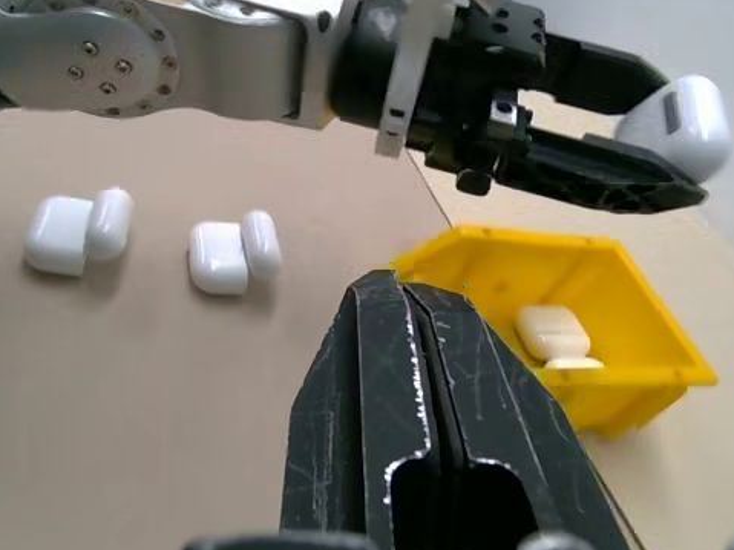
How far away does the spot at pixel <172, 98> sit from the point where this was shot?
about 22.7 centimeters
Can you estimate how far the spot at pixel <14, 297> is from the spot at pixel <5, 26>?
about 15.1 centimeters
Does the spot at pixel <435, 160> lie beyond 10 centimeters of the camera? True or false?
true
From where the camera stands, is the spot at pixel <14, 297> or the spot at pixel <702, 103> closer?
the spot at pixel <702, 103>
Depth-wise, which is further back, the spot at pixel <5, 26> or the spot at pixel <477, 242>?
the spot at pixel <477, 242>
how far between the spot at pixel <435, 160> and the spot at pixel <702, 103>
about 9.9 centimeters
